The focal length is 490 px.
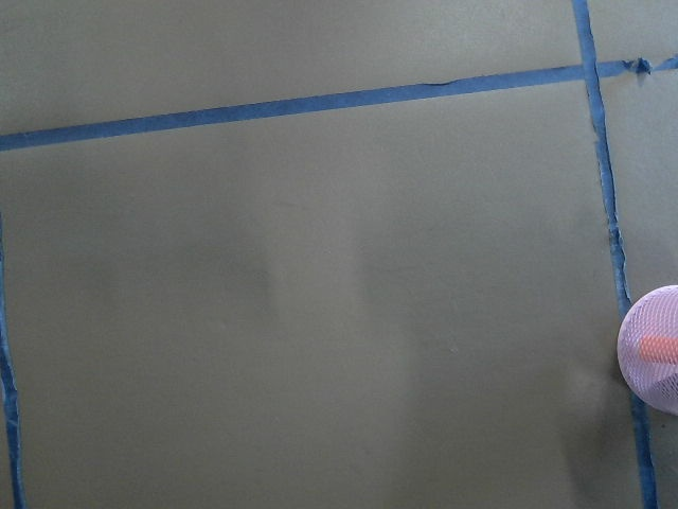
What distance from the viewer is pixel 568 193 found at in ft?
1.060

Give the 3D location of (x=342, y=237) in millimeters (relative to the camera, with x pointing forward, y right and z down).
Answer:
(321, 2, -13)

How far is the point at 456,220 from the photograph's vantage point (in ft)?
1.056

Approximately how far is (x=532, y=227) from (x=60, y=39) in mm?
335

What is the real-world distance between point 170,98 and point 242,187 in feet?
0.249

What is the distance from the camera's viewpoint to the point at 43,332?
0.316m

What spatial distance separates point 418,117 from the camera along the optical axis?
1.066 ft

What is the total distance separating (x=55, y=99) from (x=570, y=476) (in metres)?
0.415

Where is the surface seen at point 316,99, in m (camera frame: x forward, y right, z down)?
(0.325, -0.015, -0.104)

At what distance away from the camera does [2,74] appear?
32.4 cm

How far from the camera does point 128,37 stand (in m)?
0.326

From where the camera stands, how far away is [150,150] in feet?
1.058

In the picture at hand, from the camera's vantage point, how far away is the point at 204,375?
0.316m

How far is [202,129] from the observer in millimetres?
323

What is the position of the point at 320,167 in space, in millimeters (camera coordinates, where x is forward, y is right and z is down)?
(323, -13, -59)

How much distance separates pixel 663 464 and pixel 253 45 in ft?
1.254

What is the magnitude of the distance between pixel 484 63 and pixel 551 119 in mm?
58

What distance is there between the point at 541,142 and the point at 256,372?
23.9 centimetres
